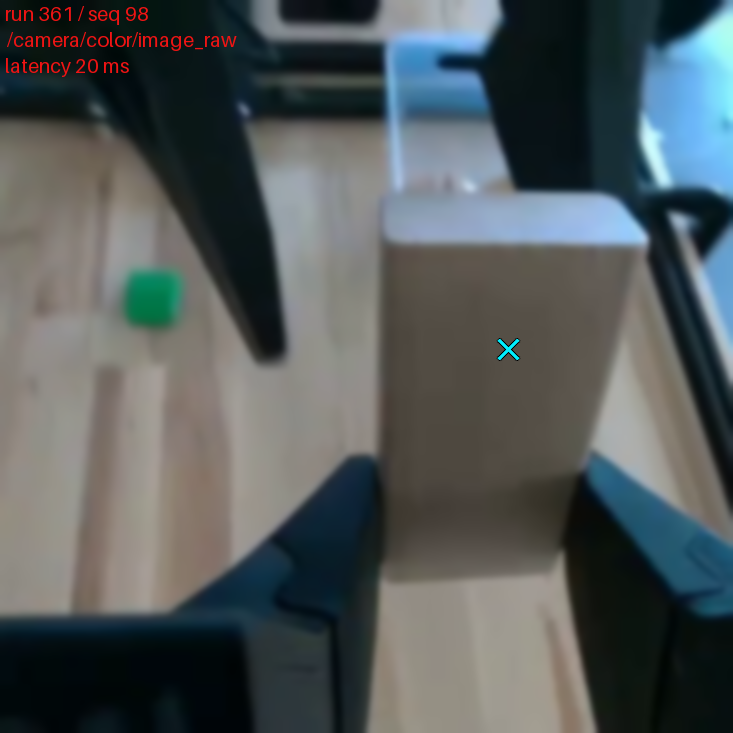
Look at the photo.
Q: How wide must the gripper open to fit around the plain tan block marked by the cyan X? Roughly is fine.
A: I'd say 29 millimeters.
